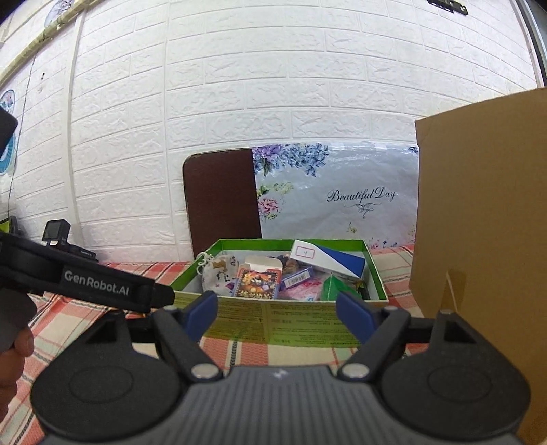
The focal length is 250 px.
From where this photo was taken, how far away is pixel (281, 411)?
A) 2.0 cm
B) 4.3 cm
B)
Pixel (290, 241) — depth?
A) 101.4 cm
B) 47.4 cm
B)
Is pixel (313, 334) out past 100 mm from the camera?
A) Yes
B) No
A)
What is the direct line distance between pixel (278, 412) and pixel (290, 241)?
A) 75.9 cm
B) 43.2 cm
B)
